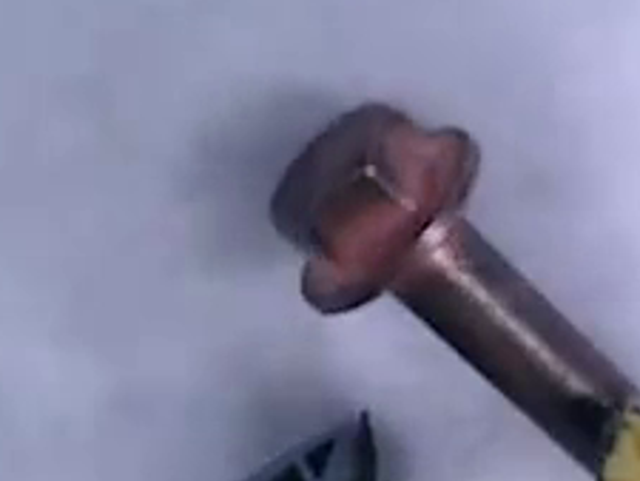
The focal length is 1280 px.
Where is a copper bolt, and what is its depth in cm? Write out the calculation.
Pixel: (374, 197)
Edges: (291, 162), (578, 330)
Apparent span = √((578 - 291)² + (330 - 162)²) = 333 px
True span ≈ 3.1 cm
Distance = focal length × true span / apparent span = 1280 × 3.1 / 333 = 11.9 cm
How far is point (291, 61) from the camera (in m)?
0.110
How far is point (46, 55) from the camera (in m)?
0.109
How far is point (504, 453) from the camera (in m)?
0.128
